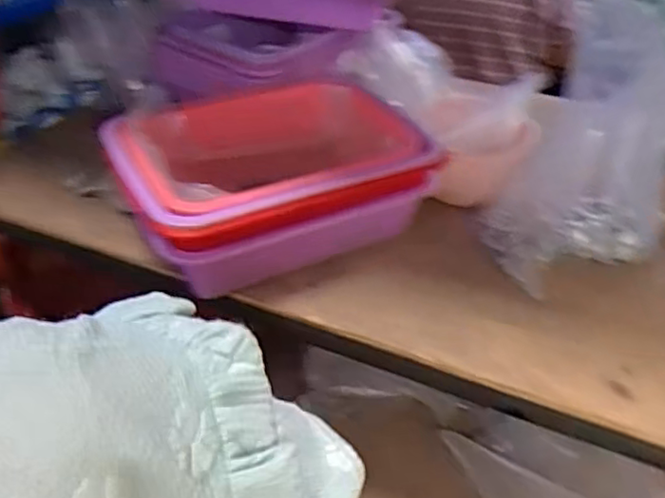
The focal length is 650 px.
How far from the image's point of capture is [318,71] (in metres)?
0.815

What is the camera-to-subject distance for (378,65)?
0.852m

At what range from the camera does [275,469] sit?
0.767ft

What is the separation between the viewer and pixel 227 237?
56.6cm

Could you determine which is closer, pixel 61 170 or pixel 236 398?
pixel 236 398

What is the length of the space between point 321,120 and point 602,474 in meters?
0.588

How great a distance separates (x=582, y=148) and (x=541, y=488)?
1.414ft

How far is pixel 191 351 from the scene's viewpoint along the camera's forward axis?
9.33 inches

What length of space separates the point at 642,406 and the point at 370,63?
0.527m

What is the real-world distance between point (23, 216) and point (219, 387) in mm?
664

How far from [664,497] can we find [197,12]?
0.926 meters

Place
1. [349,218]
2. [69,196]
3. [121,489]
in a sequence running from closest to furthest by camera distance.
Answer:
1. [121,489]
2. [349,218]
3. [69,196]

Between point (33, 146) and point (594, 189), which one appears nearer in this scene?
point (594, 189)

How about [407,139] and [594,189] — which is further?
[594,189]

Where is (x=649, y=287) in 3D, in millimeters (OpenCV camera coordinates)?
(317, 38, 651)

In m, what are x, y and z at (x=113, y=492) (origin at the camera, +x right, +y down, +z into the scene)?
(-0.062, 0.069, 0.185)

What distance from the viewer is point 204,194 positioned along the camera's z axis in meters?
0.584

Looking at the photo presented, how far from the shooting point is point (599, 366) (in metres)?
0.574

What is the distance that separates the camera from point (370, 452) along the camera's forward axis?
2.861 ft

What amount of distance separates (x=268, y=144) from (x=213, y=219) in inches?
7.45

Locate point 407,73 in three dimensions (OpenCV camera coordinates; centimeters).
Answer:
(9.7, -22.9, 85.0)

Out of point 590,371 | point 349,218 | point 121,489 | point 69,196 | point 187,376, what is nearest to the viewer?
point 121,489

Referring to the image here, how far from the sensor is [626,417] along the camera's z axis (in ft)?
1.776
